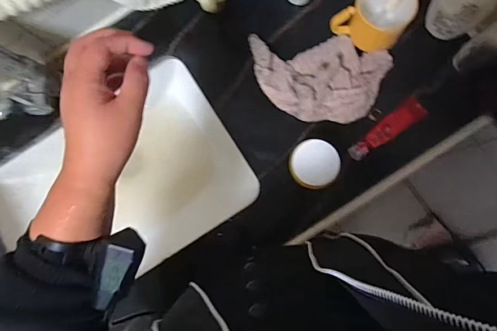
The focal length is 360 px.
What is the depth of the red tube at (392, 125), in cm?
57.9
